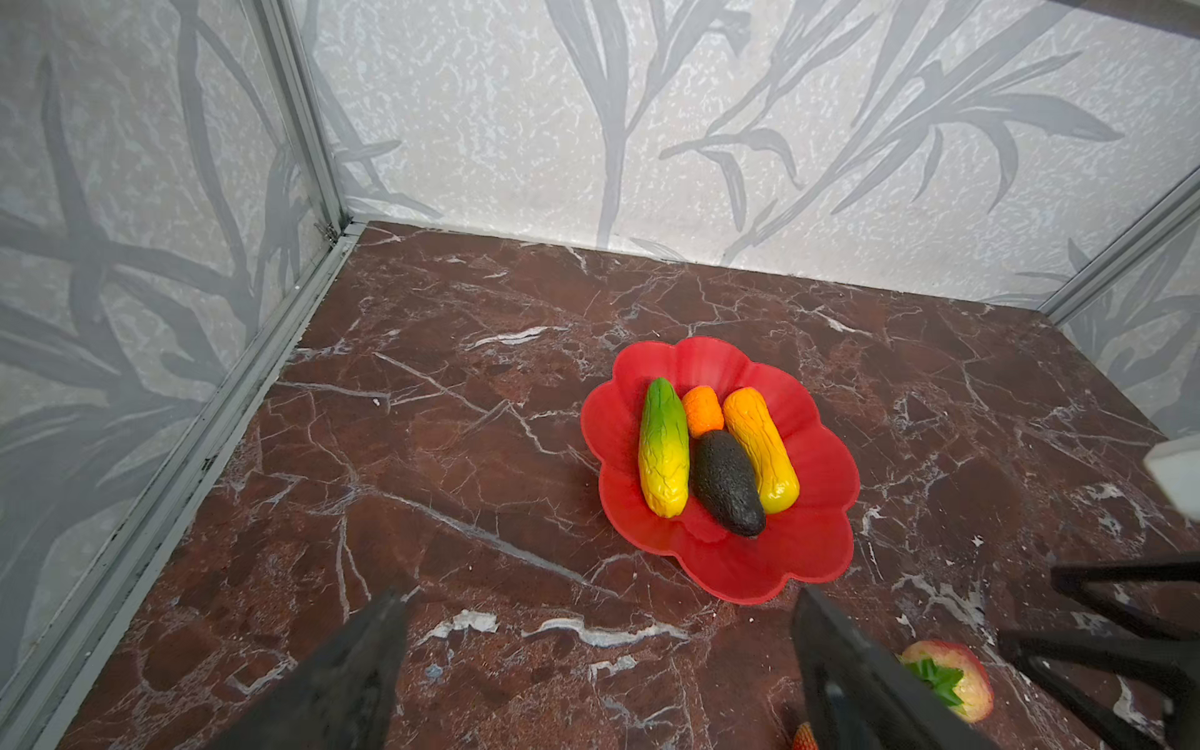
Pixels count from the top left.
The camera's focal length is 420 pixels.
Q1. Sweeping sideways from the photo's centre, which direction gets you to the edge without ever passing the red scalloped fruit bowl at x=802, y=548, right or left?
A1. left

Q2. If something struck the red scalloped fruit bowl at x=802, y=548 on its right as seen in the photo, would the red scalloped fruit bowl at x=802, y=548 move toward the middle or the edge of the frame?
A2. the middle

